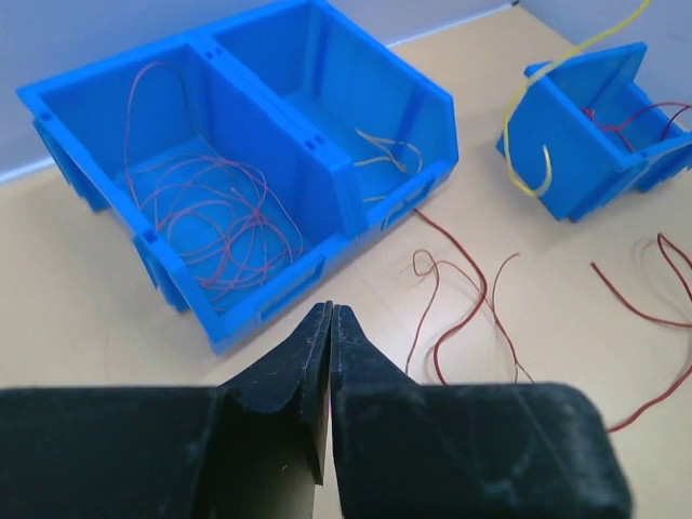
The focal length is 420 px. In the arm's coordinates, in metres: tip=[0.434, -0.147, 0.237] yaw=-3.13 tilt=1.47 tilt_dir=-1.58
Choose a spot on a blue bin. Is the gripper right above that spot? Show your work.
Blue bin: at (200, 105)
Where the gripper would land: (301, 438)
Gap right in the image ≈ -0.120 m
Gap up in the image ≈ 0.294 m
Image right, in the arm's axes = (cos(yaw), sin(yaw)) = (cos(-3.13), sin(-3.13)) = (-1.000, -0.012)
Image up, in the arm's axes = (-sin(yaw), cos(yaw)) = (0.012, -1.000)
Move = gap right × image right + gap up × image up = -0.120 × (-1.000, -0.012) + 0.294 × (0.012, -1.000) = (0.124, -0.293) m
New position = tip + move = (0.434, -0.147) + (0.124, -0.293) = (0.558, -0.440) m
Distance to move = √(0.124² + (-0.293)²) = 0.318 m
Lined up (within 0.02 m)? 0.318 ≥ 0.02, so no
